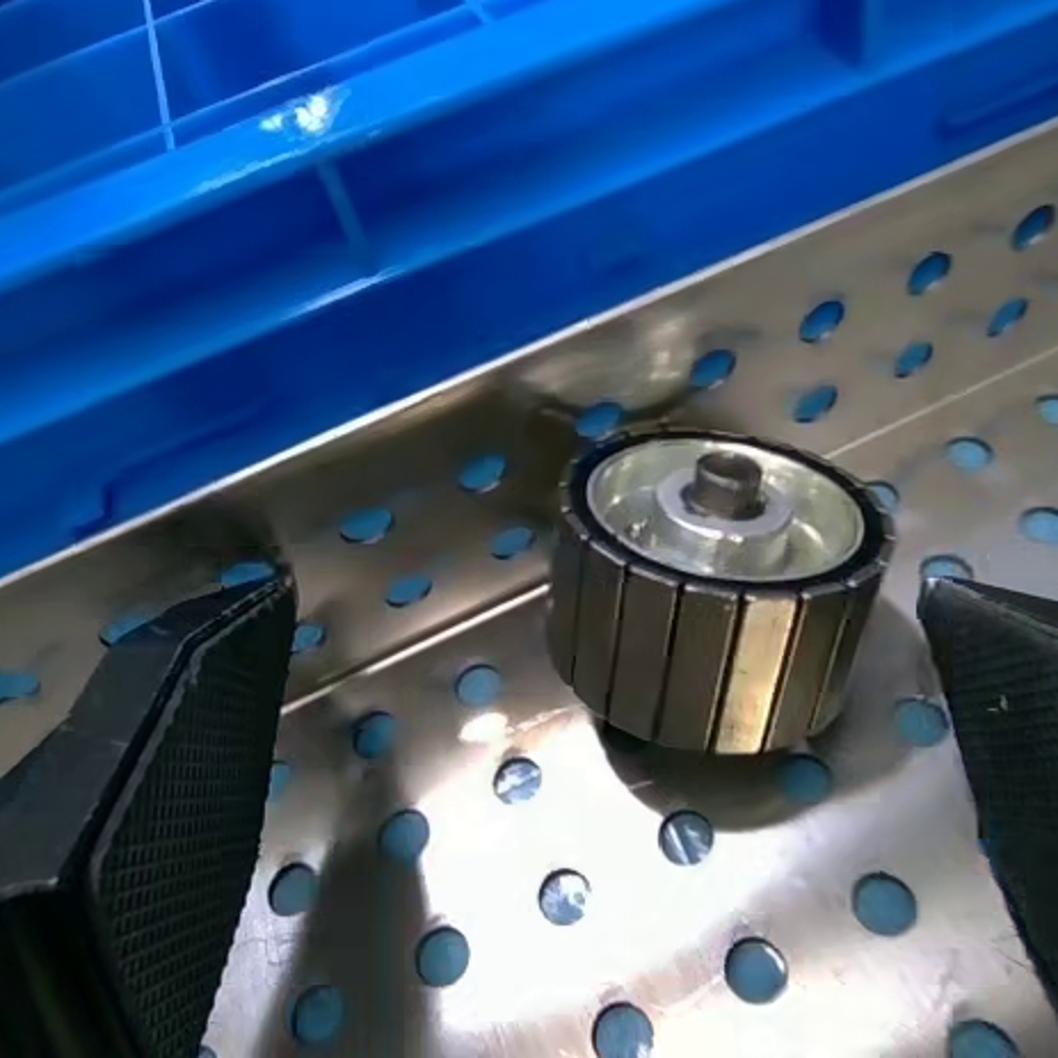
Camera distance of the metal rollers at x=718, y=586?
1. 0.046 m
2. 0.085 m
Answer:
2
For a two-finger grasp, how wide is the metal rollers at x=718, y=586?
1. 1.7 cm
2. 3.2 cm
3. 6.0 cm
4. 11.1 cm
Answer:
2
